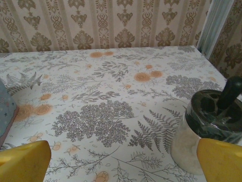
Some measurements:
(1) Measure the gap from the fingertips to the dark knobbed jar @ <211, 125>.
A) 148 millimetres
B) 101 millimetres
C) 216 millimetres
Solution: B) 101 millimetres
